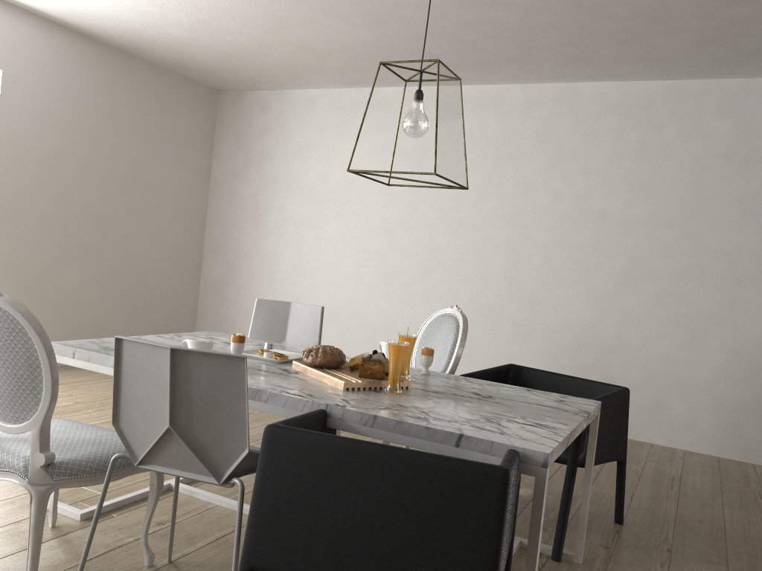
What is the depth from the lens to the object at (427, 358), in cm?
252.7
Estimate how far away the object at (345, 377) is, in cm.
225.9
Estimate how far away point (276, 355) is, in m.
2.528
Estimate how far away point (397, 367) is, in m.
2.042
